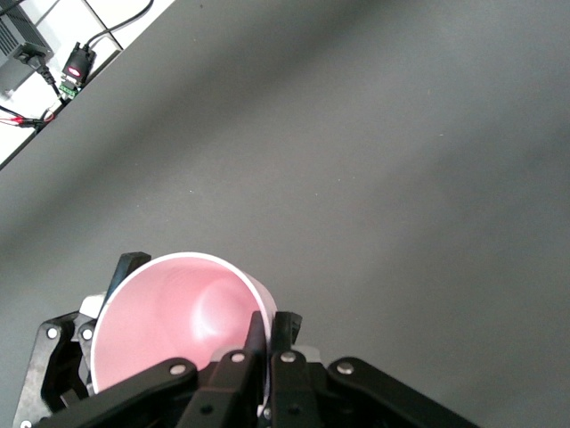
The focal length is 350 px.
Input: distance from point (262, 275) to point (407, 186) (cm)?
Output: 28.1
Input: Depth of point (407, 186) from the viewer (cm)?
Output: 53.5
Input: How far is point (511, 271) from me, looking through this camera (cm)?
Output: 53.9
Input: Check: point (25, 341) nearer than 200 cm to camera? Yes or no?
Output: yes
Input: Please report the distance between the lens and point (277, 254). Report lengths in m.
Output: 0.585
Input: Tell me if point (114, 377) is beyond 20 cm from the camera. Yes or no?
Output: no
